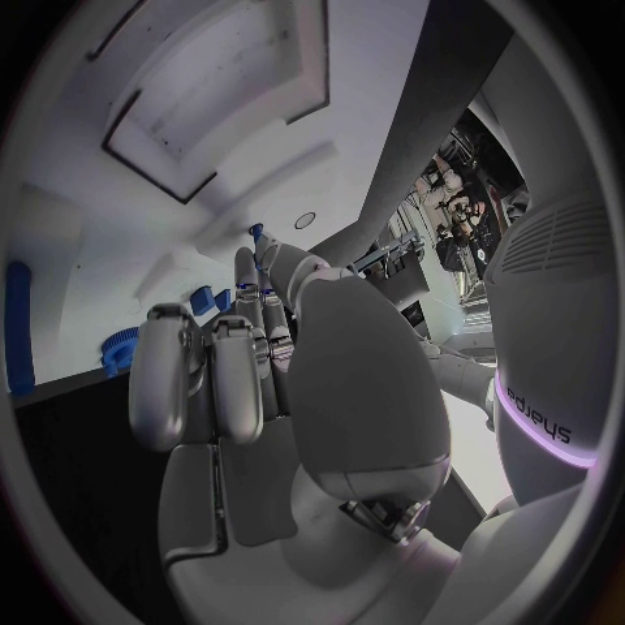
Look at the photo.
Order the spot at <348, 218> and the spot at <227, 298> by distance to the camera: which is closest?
the spot at <227, 298>
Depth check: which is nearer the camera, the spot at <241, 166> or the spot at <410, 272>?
the spot at <241, 166>
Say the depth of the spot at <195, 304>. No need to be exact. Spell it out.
six inches
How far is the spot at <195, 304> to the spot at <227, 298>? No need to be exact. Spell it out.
two inches
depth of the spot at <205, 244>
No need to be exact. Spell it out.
four inches
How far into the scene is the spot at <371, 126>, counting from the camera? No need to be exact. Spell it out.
four inches
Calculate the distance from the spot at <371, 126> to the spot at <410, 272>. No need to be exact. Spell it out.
fifty-eight inches
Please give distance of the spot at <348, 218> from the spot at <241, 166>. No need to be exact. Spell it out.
seven inches
